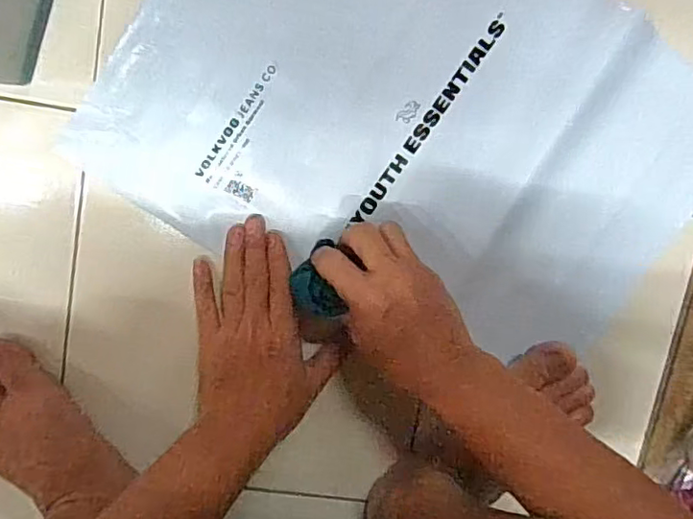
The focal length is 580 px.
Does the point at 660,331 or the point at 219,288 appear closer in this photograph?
the point at 219,288

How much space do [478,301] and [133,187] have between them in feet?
0.969

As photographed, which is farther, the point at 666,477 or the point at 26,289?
the point at 26,289

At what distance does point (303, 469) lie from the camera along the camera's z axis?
1.775 feet

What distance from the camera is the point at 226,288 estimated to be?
46.2 centimetres

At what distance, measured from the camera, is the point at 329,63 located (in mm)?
443

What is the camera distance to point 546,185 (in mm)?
464

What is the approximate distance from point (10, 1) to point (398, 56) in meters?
0.272

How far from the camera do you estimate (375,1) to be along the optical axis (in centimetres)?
43.3

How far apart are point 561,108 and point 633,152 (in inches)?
2.95

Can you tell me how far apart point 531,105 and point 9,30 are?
1.252 feet

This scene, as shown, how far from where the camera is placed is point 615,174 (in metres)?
0.474

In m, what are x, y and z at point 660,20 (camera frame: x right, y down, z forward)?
(0.253, -0.193, 0.445)

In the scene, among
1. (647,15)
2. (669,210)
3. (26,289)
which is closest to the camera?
(647,15)

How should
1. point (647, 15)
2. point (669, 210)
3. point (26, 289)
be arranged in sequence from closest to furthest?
point (647, 15), point (669, 210), point (26, 289)

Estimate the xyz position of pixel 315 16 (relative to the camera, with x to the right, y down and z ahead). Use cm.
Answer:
(-2.3, -19.0, 43.2)

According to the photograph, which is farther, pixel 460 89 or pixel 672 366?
pixel 672 366

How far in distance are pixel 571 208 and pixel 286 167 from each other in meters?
0.237

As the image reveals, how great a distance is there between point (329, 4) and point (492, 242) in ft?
0.758

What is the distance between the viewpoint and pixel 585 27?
43.9cm

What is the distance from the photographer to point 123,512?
0.368 meters

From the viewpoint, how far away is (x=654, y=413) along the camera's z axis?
538mm

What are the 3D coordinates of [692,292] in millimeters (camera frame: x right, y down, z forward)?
(305, 26, 512)
